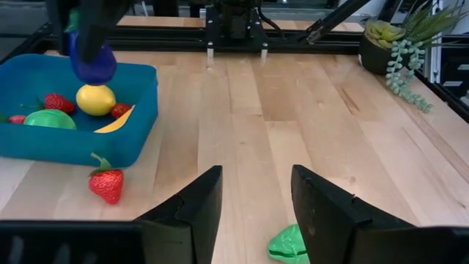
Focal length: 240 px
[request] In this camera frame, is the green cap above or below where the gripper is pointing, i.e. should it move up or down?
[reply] Up
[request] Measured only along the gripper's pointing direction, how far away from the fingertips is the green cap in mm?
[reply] 114 mm
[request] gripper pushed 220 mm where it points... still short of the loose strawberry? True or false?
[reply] False
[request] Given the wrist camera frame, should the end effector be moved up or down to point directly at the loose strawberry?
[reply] Down
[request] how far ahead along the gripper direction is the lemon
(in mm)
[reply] 197 mm
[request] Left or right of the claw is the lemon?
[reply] Left
